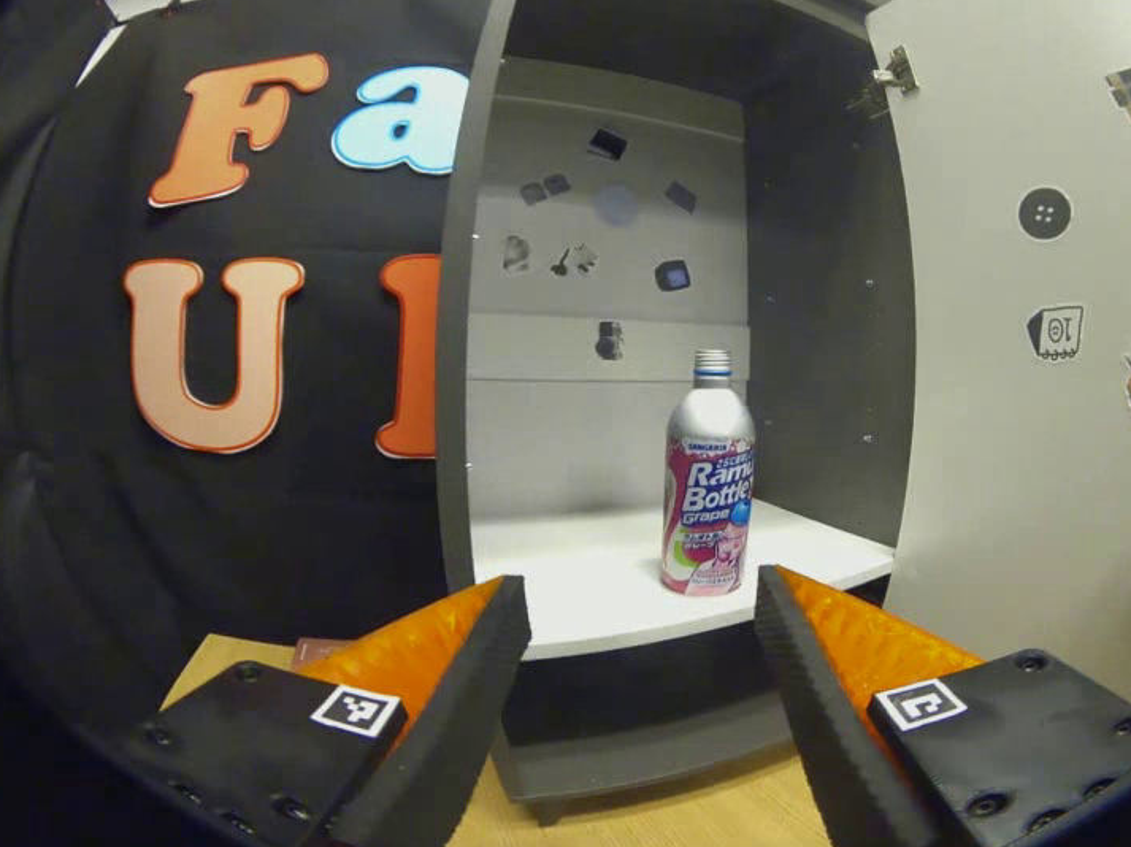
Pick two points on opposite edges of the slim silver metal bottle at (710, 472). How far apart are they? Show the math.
Actual span ≈ 6.0 cm
Opposite edges: (666, 471), (753, 474)
Span in pixels = √((753 − 666)² + (474 − 471)²) = 87 px
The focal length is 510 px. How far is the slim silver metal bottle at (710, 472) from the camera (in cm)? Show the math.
Distance = focal length × actual span ÷ span in pixels = 510 × 6.0 ÷ 87 = 35.2 cm
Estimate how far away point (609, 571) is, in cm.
38.9
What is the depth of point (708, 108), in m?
0.63
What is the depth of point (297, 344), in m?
0.59
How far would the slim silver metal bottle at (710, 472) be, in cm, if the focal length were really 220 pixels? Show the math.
Distance = focal length × actual span ÷ span in pixels = 220 × 6.0 ÷ 87 = 15.2 cm
